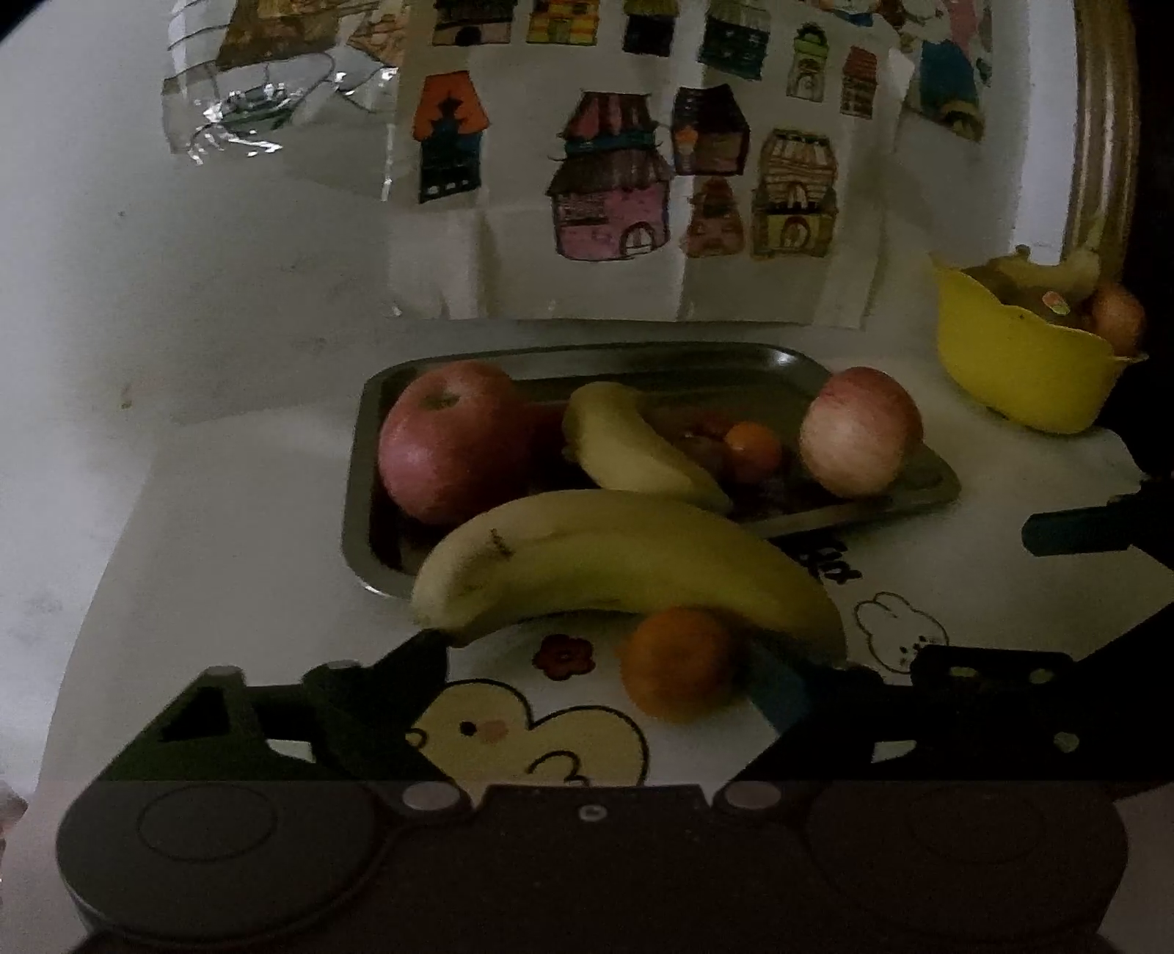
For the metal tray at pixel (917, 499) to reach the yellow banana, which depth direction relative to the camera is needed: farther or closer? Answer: Closer.
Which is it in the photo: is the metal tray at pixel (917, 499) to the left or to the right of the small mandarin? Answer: Right.
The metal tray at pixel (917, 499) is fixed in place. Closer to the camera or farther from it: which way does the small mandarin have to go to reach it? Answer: Farther.
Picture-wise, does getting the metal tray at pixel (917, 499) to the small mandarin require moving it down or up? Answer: Down.
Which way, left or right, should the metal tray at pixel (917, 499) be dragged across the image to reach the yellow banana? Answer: Left.
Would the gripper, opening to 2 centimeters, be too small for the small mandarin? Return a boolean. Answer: True
